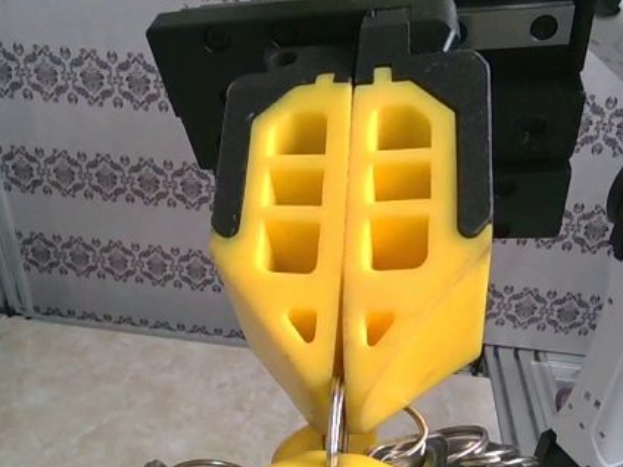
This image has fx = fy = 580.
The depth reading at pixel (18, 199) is 0.840m.
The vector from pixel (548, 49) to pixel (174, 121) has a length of 0.663m.
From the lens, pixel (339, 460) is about 0.085m away.
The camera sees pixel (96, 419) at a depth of 0.683m.
